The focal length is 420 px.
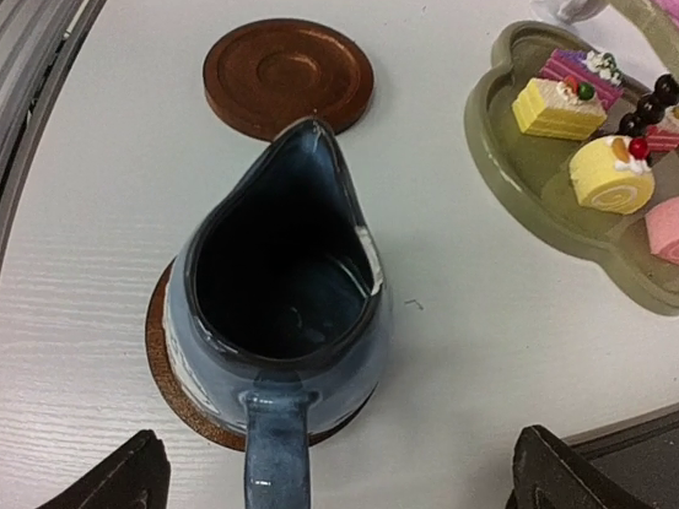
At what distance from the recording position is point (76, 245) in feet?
0.625

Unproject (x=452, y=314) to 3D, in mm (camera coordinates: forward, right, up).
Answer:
(212, 58, -31)

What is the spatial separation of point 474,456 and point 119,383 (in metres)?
0.172

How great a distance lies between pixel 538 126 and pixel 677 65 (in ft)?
0.430

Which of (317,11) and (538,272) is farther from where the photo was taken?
(317,11)

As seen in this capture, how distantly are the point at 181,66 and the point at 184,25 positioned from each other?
49 mm

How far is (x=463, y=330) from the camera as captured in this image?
0.688 ft

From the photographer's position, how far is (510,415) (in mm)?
195

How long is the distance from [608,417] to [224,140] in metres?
0.279

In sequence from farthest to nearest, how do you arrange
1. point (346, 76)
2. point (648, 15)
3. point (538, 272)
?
point (346, 76)
point (538, 272)
point (648, 15)

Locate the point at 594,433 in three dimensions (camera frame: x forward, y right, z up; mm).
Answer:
(198, 146, -104)

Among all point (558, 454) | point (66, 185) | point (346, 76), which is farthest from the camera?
point (346, 76)

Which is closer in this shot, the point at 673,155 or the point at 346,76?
the point at 346,76

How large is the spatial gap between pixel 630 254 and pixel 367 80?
216mm

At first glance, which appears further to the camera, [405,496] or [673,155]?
[673,155]

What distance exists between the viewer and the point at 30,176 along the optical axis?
20.0 centimetres

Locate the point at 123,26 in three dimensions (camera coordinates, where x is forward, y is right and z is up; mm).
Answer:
(258, -164, 171)

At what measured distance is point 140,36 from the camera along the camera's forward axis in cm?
25.5

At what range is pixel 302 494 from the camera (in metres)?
0.092

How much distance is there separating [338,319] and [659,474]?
0.233 meters

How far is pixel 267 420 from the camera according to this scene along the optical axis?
0.323ft

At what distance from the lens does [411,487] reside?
17.4 centimetres

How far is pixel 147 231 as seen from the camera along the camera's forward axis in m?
0.201
